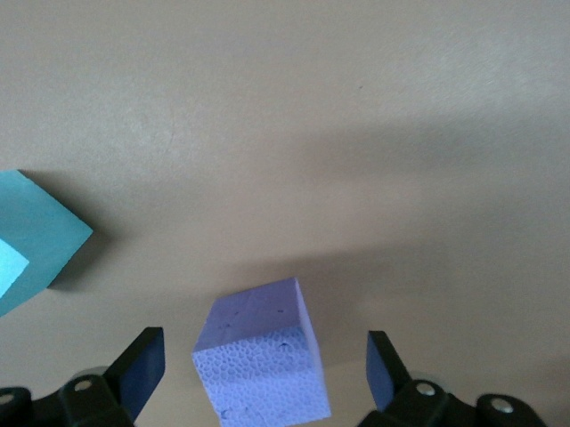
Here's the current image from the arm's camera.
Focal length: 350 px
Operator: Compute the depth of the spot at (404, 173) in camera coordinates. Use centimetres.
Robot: 22.1 cm
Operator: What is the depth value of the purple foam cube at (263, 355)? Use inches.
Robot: 7.2 in
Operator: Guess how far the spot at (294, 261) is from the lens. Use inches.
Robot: 9.2 in
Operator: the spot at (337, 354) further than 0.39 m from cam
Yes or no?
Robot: no
